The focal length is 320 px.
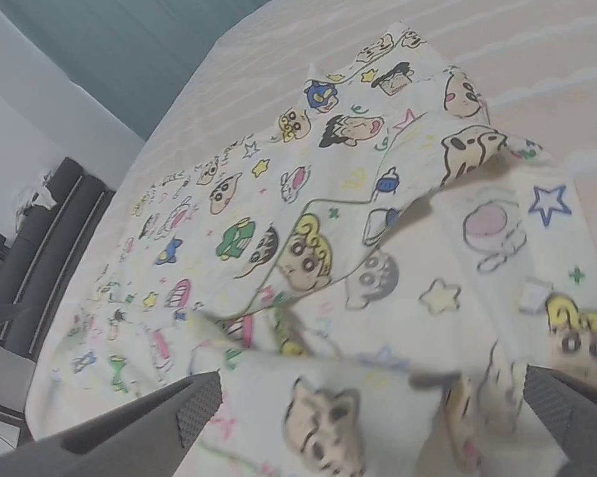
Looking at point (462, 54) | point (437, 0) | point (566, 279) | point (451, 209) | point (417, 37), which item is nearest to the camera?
point (566, 279)

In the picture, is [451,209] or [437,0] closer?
[451,209]

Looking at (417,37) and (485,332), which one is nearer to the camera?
(485,332)

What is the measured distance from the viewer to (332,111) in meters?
0.312

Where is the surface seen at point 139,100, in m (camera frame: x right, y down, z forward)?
(-1.152, -0.936, 2.104)

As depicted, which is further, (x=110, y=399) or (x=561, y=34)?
(x=110, y=399)

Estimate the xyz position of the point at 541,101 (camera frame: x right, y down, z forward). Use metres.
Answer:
(0.168, -0.096, 0.174)

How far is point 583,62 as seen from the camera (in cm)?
16.3

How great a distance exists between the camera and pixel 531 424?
9.7 centimetres

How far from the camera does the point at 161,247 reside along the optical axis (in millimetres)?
413

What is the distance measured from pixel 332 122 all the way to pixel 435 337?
0.220m

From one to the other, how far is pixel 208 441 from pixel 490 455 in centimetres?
17.6

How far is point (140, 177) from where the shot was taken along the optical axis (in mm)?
708

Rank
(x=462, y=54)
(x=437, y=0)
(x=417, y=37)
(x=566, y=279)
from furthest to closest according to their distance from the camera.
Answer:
(x=437, y=0), (x=417, y=37), (x=462, y=54), (x=566, y=279)

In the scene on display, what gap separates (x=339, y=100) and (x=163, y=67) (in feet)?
6.543

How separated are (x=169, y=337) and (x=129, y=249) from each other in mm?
272

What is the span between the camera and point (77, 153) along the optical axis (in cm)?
196.7

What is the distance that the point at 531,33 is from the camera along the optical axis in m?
0.210

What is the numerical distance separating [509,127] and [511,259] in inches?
4.22

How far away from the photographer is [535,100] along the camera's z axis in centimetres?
17.8

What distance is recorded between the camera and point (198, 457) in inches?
8.03

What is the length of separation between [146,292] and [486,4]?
1.696 ft

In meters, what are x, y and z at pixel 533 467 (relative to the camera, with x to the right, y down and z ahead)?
(0.084, 0.091, 0.088)
